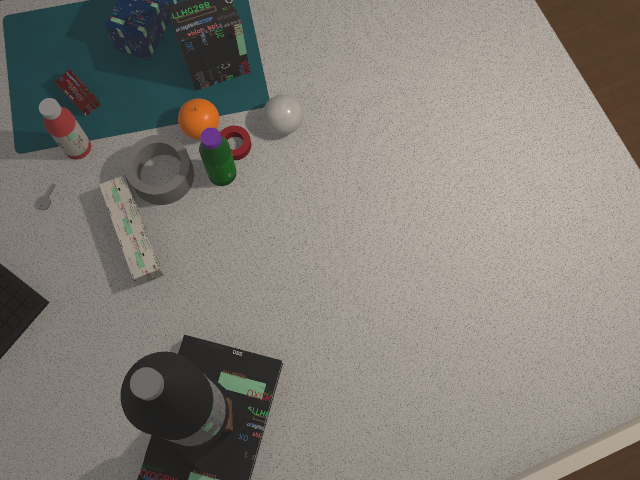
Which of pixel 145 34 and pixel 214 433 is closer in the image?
pixel 214 433

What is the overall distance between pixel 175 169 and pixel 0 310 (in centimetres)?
35.4

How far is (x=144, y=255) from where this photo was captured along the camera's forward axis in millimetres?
1206

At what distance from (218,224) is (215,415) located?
0.413 m

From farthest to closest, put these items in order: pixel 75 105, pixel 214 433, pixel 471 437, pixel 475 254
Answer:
pixel 75 105
pixel 475 254
pixel 471 437
pixel 214 433

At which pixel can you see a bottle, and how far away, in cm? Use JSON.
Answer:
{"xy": [64, 129], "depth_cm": 120.2}

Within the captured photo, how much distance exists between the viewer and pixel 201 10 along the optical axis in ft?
3.962

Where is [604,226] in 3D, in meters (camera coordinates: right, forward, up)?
(0.463, 1.256, 0.022)

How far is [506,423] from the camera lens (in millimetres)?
1160

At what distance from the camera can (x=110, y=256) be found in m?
1.246

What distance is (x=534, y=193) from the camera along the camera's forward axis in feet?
4.182

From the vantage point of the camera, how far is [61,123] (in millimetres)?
1192

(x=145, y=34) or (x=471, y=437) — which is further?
(x=145, y=34)

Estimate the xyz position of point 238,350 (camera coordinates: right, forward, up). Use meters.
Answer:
(-0.123, 1.171, -0.167)

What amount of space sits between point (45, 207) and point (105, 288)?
0.574 ft

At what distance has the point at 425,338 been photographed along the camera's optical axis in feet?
3.941

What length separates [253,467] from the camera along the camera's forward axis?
1142mm

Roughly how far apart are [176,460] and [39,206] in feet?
1.562
